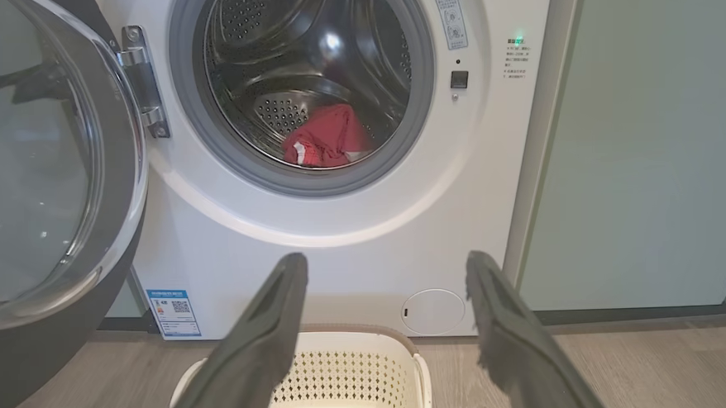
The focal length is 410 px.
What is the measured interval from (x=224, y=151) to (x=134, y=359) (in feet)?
1.598

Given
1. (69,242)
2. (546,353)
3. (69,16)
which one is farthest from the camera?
(69,242)

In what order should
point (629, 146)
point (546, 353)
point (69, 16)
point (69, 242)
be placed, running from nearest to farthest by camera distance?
point (546, 353), point (69, 16), point (69, 242), point (629, 146)

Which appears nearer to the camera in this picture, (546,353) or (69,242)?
(546,353)

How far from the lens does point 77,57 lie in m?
0.390

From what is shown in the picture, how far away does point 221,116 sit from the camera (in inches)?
23.43

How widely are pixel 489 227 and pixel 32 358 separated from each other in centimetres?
57.6

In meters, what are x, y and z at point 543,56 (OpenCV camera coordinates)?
(0.229, -0.188, 0.502)

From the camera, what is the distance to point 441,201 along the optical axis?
0.605 metres

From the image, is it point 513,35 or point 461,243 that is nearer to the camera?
point 513,35

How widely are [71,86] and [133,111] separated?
0.073 meters

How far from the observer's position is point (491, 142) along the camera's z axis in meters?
0.555

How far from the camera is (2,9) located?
0.337 meters

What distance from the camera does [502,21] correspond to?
47.9 centimetres

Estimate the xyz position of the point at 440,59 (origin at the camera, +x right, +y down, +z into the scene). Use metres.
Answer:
(0.099, -0.187, 0.522)

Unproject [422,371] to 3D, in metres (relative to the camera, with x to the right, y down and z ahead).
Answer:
(0.075, 0.215, 0.509)

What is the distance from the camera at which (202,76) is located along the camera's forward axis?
0.557 metres

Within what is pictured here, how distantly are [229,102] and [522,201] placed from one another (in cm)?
45.9

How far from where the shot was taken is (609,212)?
0.612 m

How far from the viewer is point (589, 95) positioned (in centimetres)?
52.4

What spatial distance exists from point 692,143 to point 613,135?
12.9 cm

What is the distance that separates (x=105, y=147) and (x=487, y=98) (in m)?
0.449

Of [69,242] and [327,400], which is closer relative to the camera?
[69,242]
